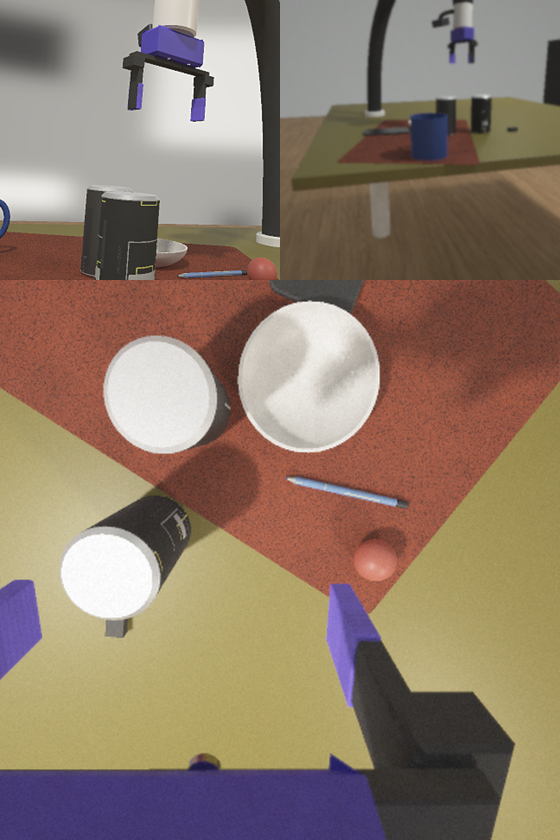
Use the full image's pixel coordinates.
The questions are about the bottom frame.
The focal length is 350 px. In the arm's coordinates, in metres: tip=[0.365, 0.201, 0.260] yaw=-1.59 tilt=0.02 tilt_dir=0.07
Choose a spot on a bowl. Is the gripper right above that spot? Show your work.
Bowl: pixel (308, 376)
Going straight down, the gripper lands at: (230, 496)
Offset right in the picture ≈ 0.069 m
Offset up in the picture ≈ 0.109 m
Picture right, in the arm's axes = (cos(yaw), sin(yaw)) = (cos(-1.59), sin(-1.59)) = (-0.019, -1.000)
Picture up, in the arm's axes = (-sin(yaw), cos(yaw)) = (1.000, -0.019)
Move = offset right × picture right + offset up × picture up = 0.069 × (-0.019, -1.000) + 0.109 × (1.000, -0.019) = (0.108, -0.071) m
New position = tip + move = (0.365, 0.201) + (0.108, -0.071) = (0.473, 0.130) m
Length of the move = √(0.108² + (-0.071)²) = 0.129 m
Lined up (within 0.02 m)? 0.129 ≥ 0.02, so no
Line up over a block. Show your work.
Block: pixel (117, 627)
Going straight down, the gripper lands at: (230, 496)
Offset right in the picture ≈ -0.114 m
Offset up in the picture ≈ -0.135 m
Picture right, in the arm's axes = (cos(yaw), sin(yaw)) = (cos(-1.59), sin(-1.59)) = (-0.019, -1.000)
Picture up, in the arm's axes = (-sin(yaw), cos(yaw)) = (1.000, -0.019)
Move = offset right × picture right + offset up × picture up = -0.114 × (-0.019, -1.000) + (-0.135) × (1.000, -0.019) = (-0.133, 0.117) m
New position = tip + move = (0.365, 0.201) + (-0.133, 0.117) = (0.232, 0.318) m
Length of the move = √((-0.133)² + 0.117²) = 0.177 m
Lined up to begin with (within 0.02 m)? 0.177 ≥ 0.02, so no
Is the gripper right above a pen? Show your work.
Pen: pixel (348, 492)
Going straight down, the gripper lands at: (230, 496)
Offset right in the picture ≈ 0.113 m
Offset up in the picture ≈ 0.007 m
Picture right, in the arm's axes = (cos(yaw), sin(yaw)) = (cos(-1.59), sin(-1.59)) = (-0.019, -1.000)
Picture up, in the arm's axes = (-sin(yaw), cos(yaw)) = (1.000, -0.019)
Move = offset right × picture right + offset up × picture up = 0.113 × (-0.019, -1.000) + 0.007 × (1.000, -0.019) = (0.005, -0.113) m
New position = tip + move = (0.365, 0.201) + (0.005, -0.113) = (0.370, 0.088) m
Length of the move = √(0.005² + (-0.113)²) = 0.113 m
Lined up (within 0.02 m)? 0.113 ≥ 0.02, so no
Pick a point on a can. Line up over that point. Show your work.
Can: pixel (125, 558)
Going straight down, the gripper lands at: (230, 496)
Offset right in the picture ≈ -0.059 m
Offset up in the picture ≈ -0.019 m
Picture right, in the arm's axes = (cos(yaw), sin(yaw)) = (cos(-1.59), sin(-1.59)) = (-0.019, -1.000)
Picture up, in the arm's axes = (-sin(yaw), cos(yaw)) = (1.000, -0.019)
Move = offset right × picture right + offset up × picture up = -0.059 × (-0.019, -1.000) + (-0.019) × (1.000, -0.019) = (-0.018, 0.059) m
New position = tip + move = (0.365, 0.201) + (-0.018, 0.059) = (0.347, 0.260) m
Length of the move = √((-0.018)² + 0.059²) = 0.062 m
Lined up to begin with (within 0.02 m)? 0.062 ≥ 0.02, so no
